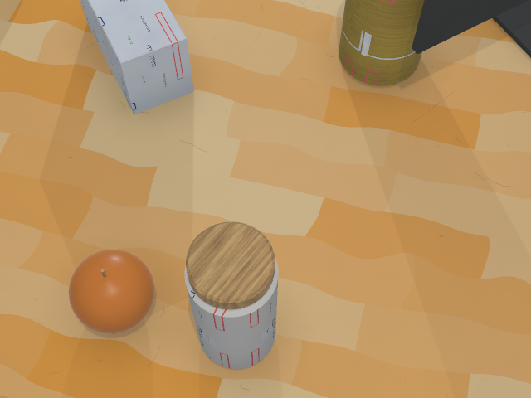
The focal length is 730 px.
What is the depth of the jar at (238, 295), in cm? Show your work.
Physical size ≈ 5.9 cm
Endpoints: (187, 293), (276, 297)
Apparent size = √((276 - 187)² + (297 - 293)²) = 89 px
Distance = focal length × physical size / apparent size = 730 × 5.9 / 89 = 48.4 cm
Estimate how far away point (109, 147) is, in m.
0.682
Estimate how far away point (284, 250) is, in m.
0.631
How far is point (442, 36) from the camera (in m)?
0.625
